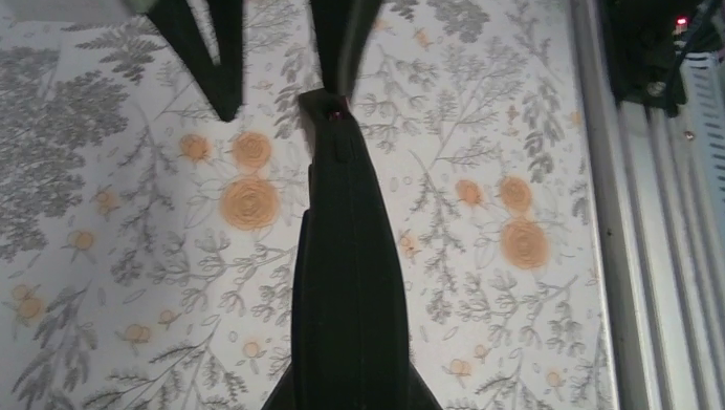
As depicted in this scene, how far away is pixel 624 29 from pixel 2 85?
0.52m

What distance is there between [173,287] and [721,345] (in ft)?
1.30

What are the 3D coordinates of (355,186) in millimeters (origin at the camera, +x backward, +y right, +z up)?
(-84, -1, 3)

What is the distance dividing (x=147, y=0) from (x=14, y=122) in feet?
0.87

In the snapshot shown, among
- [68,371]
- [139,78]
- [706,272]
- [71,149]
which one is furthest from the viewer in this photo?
[706,272]

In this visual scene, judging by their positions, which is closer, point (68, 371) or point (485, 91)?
point (68, 371)

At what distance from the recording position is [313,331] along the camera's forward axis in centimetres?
6.7

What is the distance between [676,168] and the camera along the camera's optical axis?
1.318 ft

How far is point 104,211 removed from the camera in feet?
0.92

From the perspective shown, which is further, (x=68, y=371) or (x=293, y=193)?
(x=293, y=193)

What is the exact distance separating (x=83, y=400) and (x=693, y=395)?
40.1 centimetres

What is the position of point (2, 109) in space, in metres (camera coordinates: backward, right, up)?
(-0.289, -0.239, 0.063)

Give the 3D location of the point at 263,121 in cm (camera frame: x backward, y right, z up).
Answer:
(-33.1, -7.3, 6.1)

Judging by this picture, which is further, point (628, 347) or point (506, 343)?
point (628, 347)

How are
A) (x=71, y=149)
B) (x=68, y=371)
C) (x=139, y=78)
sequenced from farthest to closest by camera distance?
(x=139, y=78) > (x=71, y=149) > (x=68, y=371)

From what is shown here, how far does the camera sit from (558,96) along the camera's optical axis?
0.41 meters

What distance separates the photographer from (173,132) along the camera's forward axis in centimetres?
31.1

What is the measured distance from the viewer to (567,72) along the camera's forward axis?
420 mm

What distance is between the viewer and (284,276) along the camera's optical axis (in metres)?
0.29

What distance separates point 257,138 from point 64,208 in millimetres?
132

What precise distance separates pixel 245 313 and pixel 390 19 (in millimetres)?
273

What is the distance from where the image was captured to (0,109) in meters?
0.29

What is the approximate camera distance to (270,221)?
304 mm
